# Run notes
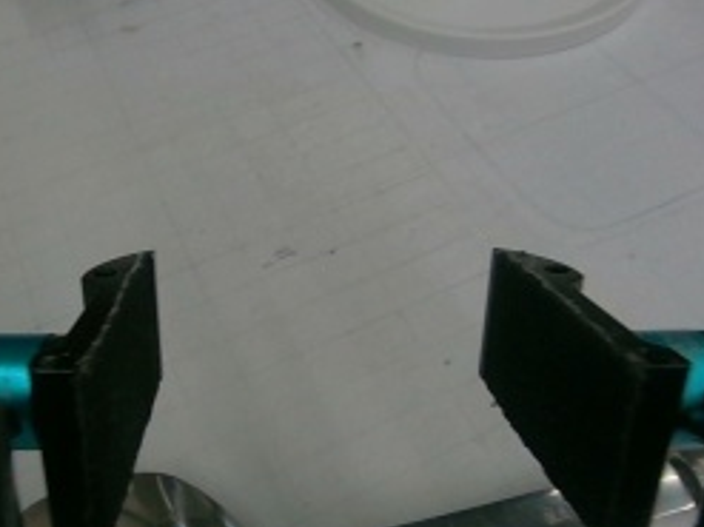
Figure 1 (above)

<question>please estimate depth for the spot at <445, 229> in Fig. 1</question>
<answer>Approx. 28.6 cm</answer>
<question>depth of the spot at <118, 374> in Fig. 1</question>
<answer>Approx. 7.7 cm</answer>
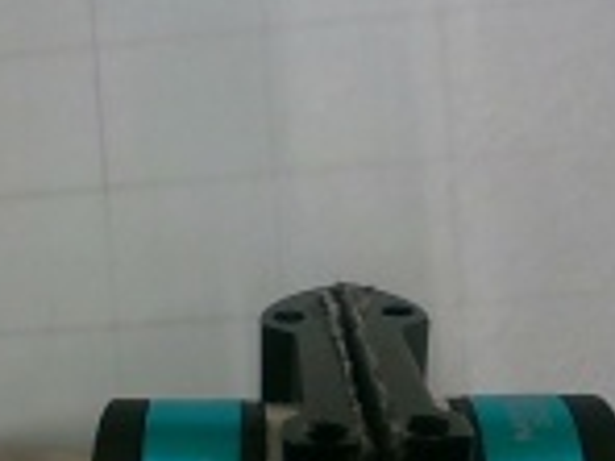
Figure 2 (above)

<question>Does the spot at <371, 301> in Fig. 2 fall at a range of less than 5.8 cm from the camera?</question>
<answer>No</answer>
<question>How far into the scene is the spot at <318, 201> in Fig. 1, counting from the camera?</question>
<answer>Approx. 29.1 cm</answer>
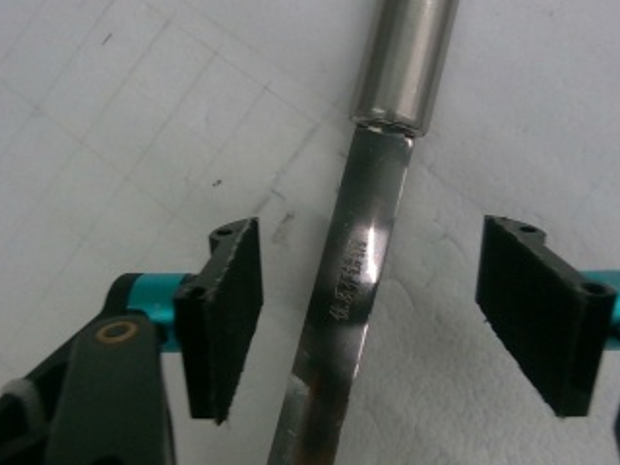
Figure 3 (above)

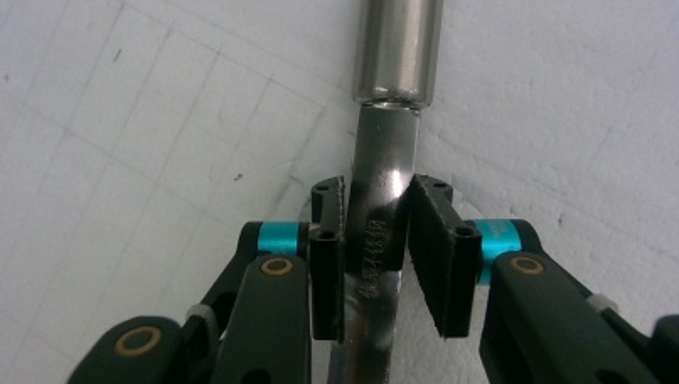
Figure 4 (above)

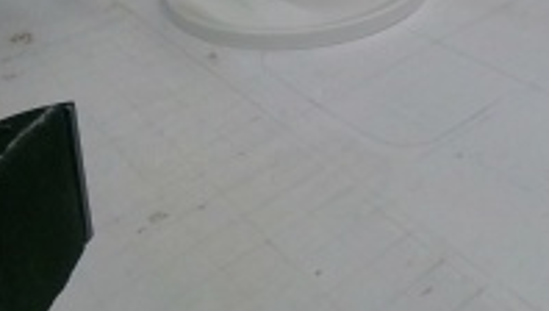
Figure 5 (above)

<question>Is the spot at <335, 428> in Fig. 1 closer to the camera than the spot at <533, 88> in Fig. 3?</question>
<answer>No</answer>
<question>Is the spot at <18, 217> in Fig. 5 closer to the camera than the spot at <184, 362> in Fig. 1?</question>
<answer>Yes</answer>
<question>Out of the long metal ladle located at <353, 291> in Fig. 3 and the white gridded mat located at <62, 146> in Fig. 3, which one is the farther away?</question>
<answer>The white gridded mat</answer>
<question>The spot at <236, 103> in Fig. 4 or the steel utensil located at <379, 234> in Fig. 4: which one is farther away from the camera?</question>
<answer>The spot at <236, 103> in Fig. 4</answer>
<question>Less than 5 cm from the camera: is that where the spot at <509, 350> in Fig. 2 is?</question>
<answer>No</answer>
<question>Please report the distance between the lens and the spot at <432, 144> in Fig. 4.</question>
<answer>Approx. 10.7 cm</answer>
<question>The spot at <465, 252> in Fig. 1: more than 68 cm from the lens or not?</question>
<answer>No</answer>
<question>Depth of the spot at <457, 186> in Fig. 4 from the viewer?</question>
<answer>Approx. 10.6 cm</answer>
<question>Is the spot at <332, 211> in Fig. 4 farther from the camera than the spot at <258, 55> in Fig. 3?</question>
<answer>No</answer>
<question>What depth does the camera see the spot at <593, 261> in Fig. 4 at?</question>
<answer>Approx. 10.2 cm</answer>
